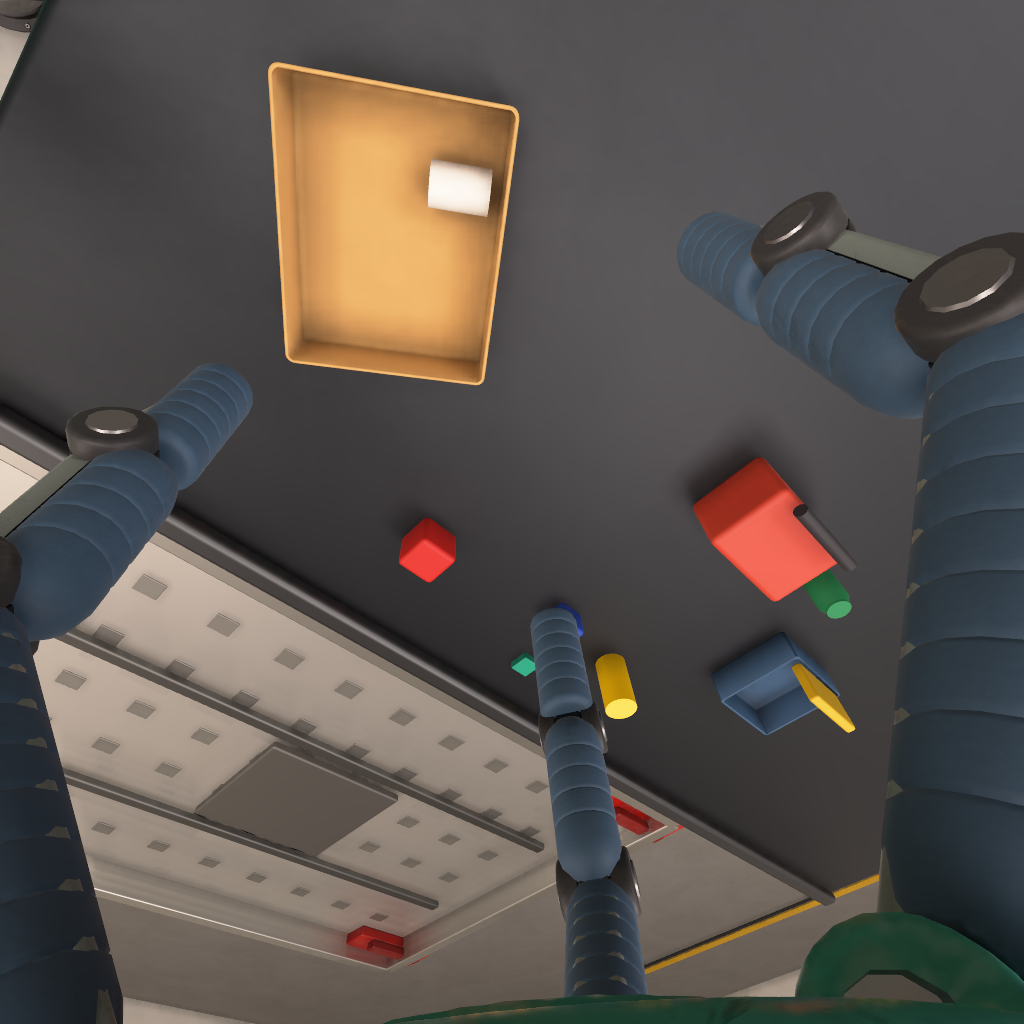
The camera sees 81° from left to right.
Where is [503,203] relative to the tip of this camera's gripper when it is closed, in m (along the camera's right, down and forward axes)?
(-0.002, -0.232, 0.316)

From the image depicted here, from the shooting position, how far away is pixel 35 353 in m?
0.578

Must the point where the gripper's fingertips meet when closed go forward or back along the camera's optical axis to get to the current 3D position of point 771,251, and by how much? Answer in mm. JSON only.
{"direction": "back", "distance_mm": 67}

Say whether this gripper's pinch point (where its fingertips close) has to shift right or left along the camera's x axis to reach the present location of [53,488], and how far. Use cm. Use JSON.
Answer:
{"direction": "left", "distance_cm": 7.3}

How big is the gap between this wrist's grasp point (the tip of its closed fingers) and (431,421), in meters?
0.490

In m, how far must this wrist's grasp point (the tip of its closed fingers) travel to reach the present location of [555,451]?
0.512

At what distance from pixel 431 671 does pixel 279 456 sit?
36.2 cm

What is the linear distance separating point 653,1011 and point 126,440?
0.395 ft

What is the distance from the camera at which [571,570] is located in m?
0.775

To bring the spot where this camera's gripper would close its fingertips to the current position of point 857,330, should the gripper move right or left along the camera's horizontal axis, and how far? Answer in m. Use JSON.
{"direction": "right", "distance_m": 0.049}

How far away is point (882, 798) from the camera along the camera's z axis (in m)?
1.151

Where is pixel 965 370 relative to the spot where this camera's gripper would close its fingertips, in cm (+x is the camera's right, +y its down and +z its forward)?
(5.1, 0.4, -10.5)

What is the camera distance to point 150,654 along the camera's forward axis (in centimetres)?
182.1

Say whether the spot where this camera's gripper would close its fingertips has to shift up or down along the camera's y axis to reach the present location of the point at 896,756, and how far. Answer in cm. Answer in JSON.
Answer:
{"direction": "down", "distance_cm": 3.8}

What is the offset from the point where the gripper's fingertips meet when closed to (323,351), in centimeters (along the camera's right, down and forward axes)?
(-17.4, -13.4, 39.6)

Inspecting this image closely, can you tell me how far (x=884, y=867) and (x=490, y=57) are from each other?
57.3 cm

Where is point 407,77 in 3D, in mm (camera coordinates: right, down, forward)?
(-83, -345, 471)

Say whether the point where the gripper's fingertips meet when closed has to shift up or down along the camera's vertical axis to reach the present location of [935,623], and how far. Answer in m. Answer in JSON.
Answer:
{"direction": "down", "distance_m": 0.028}

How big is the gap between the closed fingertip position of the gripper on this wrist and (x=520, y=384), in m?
0.473

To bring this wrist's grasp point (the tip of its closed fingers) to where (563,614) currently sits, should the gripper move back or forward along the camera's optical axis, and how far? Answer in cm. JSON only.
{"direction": "forward", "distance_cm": 3.3}
